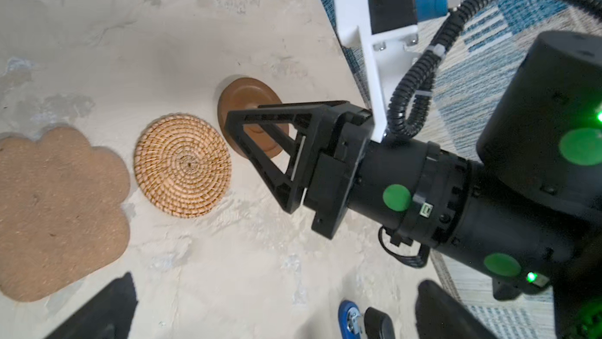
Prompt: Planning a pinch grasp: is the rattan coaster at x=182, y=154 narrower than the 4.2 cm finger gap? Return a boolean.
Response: False

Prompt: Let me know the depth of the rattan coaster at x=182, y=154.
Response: About 31.8 cm.

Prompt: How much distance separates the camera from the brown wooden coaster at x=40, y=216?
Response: The camera is 23.2 cm from the brown wooden coaster at x=40, y=216.

